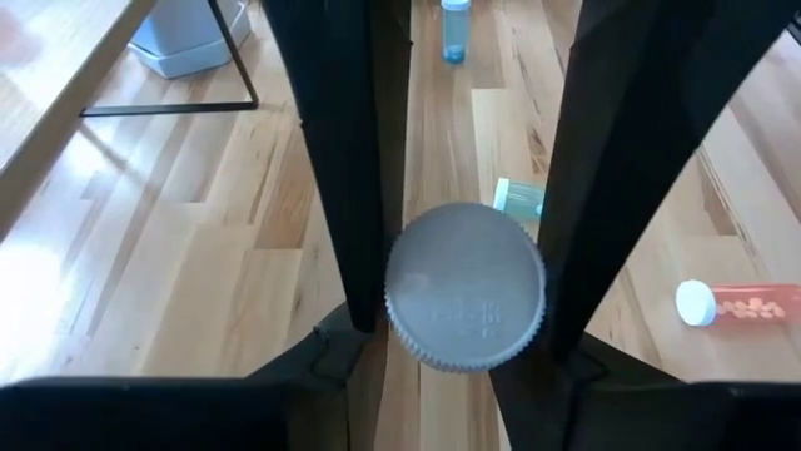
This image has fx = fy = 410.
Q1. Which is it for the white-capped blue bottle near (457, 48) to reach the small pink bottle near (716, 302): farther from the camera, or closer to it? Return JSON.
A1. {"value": "closer"}

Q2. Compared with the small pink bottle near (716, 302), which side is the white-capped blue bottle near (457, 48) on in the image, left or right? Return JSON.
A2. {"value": "left"}

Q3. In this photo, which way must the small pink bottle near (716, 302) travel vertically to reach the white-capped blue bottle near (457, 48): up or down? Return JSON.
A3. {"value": "up"}

